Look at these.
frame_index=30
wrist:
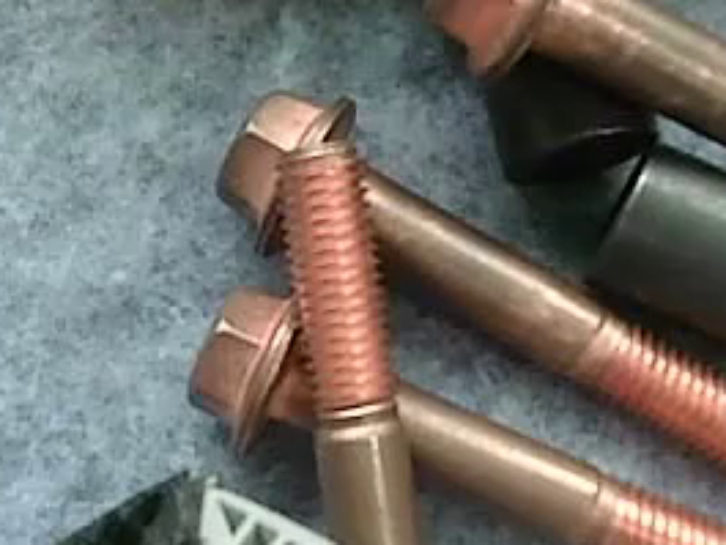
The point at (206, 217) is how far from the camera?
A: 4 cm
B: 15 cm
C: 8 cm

B

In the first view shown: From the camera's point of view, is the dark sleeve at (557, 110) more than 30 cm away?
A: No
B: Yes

A

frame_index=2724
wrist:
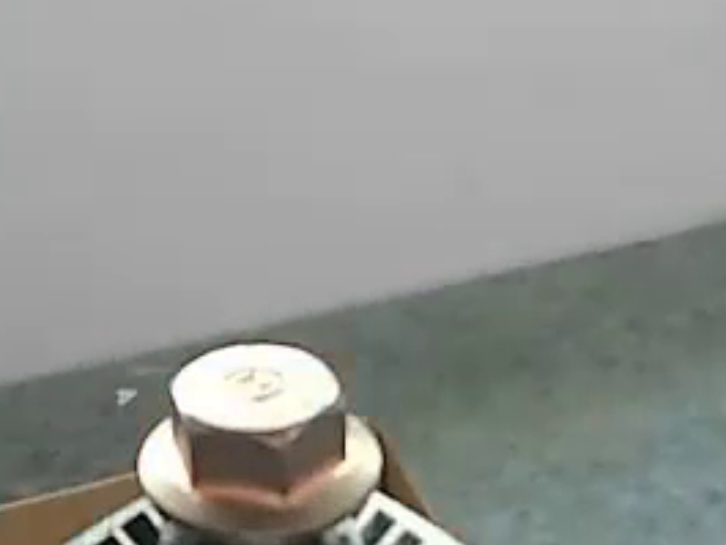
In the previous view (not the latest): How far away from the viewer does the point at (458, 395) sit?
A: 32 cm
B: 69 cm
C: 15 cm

C

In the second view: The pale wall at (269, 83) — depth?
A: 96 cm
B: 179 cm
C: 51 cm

C

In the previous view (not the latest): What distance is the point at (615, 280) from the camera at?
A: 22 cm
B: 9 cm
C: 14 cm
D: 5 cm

C

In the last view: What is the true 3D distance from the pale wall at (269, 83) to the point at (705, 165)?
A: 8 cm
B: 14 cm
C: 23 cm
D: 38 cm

C

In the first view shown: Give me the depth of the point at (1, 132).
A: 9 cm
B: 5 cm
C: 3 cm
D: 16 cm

D

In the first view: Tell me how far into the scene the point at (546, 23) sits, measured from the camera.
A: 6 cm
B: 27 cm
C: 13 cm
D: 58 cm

C

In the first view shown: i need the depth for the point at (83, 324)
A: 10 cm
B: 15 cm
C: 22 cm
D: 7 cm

B

